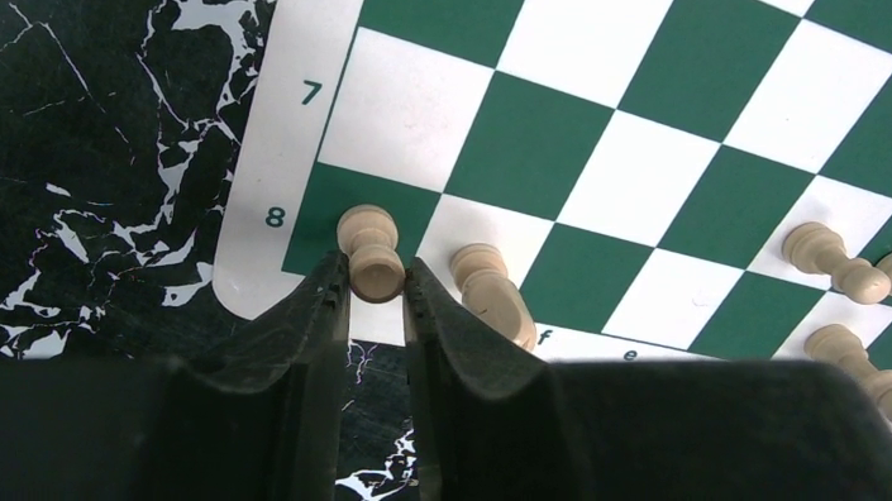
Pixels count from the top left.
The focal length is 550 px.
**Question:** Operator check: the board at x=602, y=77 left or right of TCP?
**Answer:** right

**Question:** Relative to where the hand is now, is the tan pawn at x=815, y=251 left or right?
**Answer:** right

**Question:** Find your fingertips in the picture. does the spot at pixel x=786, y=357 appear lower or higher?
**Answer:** lower

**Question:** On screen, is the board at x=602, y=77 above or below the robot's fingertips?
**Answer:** above

